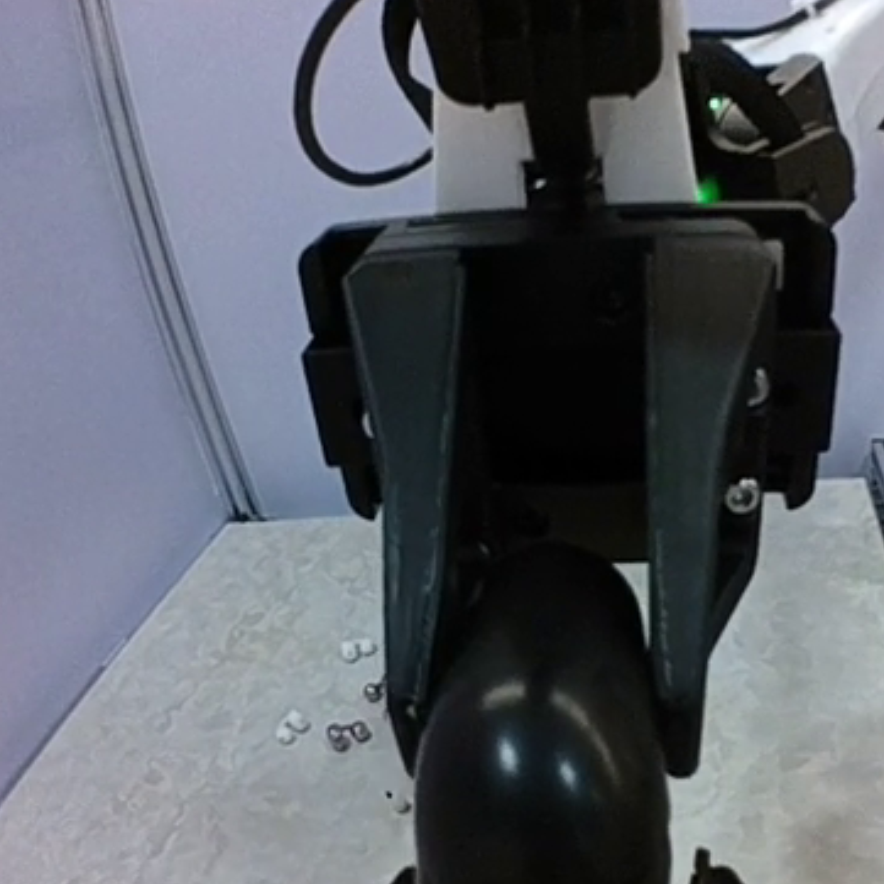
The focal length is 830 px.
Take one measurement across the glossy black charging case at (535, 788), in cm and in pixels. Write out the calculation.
Real span ≈ 2.4 cm
Endpoints: (415, 791), (665, 786)
Span in the image = √((665 - 415)² + (791 - 786)²) = 250 px
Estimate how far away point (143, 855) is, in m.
0.49
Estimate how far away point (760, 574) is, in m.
0.66
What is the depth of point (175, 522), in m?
0.86
